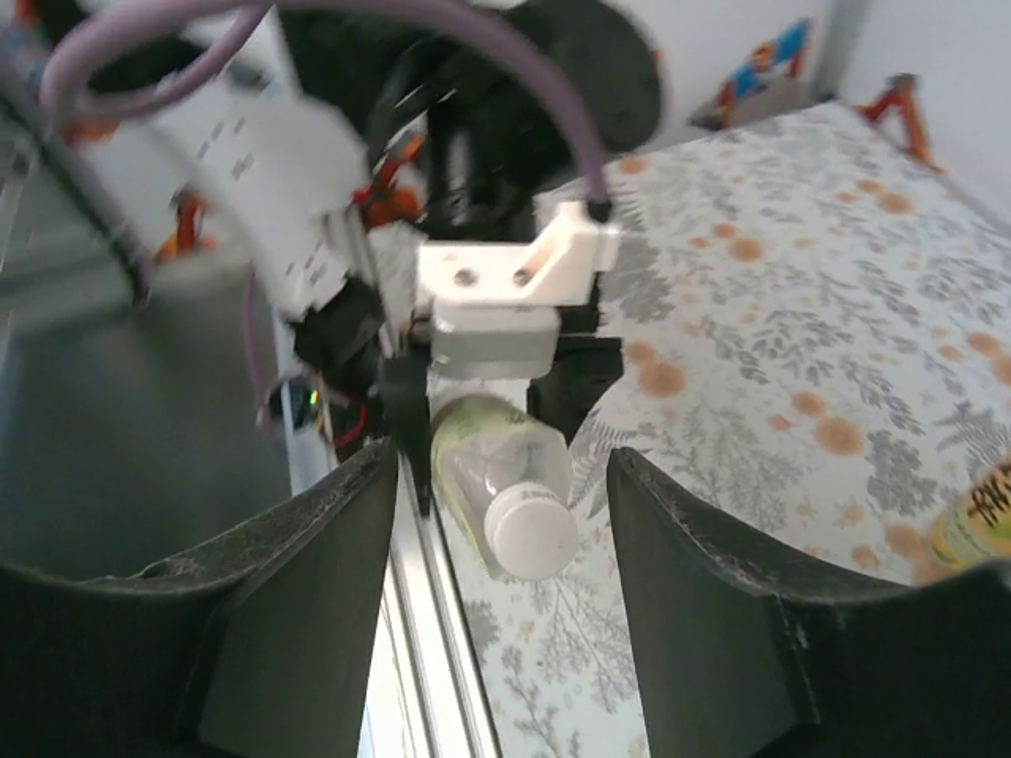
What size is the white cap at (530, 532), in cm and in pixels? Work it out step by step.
Real size ≈ 3.3 cm
Edge pixels: (495, 497), (563, 565)
Size in the image = √((563 − 495)² + (565 − 497)²) = 96 px
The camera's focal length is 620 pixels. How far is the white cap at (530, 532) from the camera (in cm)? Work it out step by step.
Distance = focal length × real size / size in the image = 620 × 3.3 / 96 = 21.3 cm
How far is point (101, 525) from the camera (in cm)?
61.5
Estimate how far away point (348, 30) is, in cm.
26.4
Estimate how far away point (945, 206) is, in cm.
75.0
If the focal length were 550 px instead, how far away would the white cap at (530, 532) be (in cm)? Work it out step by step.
Distance = focal length × real size / size in the image = 550 × 3.3 / 96 = 18.9 cm
